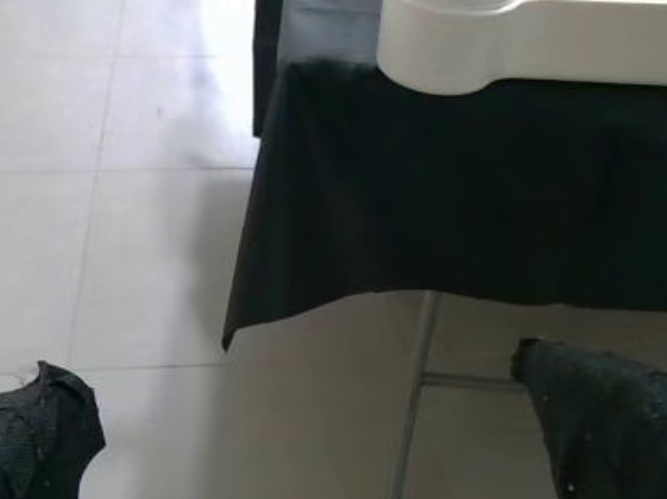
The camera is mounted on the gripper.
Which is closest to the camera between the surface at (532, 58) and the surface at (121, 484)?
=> The surface at (532, 58).
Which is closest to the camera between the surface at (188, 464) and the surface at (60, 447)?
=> The surface at (60, 447).
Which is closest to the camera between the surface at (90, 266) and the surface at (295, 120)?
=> The surface at (295, 120).
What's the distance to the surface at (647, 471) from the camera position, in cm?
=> 7.5 centimeters.
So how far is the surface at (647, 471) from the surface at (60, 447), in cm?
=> 6.9 centimeters.
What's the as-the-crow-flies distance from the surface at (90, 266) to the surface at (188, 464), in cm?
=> 45.6 centimeters.
